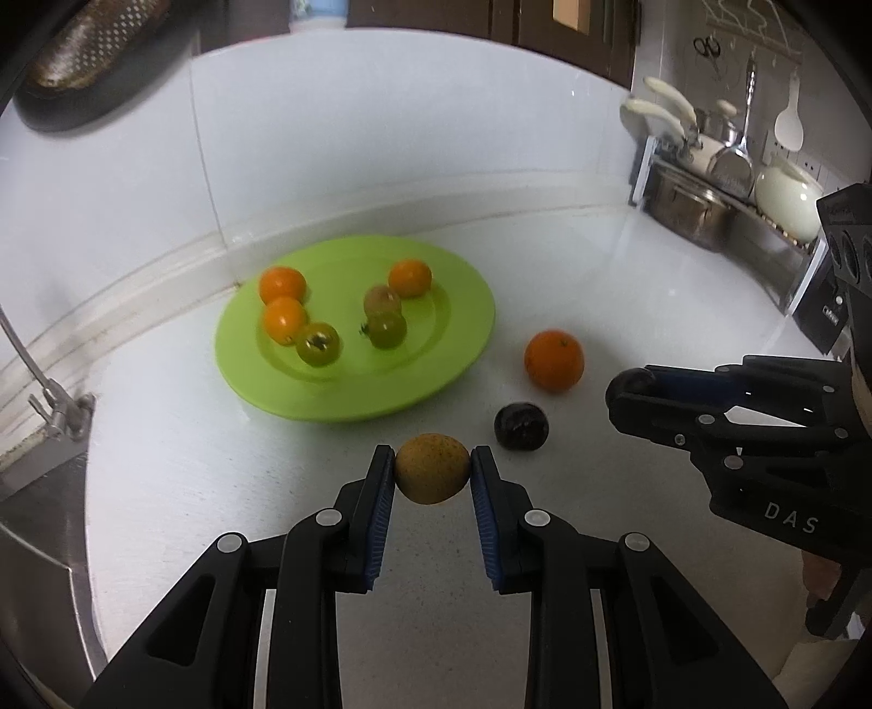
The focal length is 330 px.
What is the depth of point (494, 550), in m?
0.073
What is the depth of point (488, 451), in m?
0.114
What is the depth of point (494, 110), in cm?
31.2
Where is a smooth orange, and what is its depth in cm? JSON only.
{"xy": [552, 355], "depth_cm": 19.8}
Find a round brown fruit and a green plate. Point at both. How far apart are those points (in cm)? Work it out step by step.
Round brown fruit: pixel (431, 471), depth ≈ 10.4 cm
Green plate: pixel (370, 382), depth ≈ 20.3 cm
Gap in the image plane ≈ 4.5 cm
Depth gap = 20.3 - 10.4 = 9.9 cm
Straight-line distance = sqrt(gap in the image plane^2 + depth gap^2) = sqrt(4.5^2 + 9.9^2) = 10.9 cm
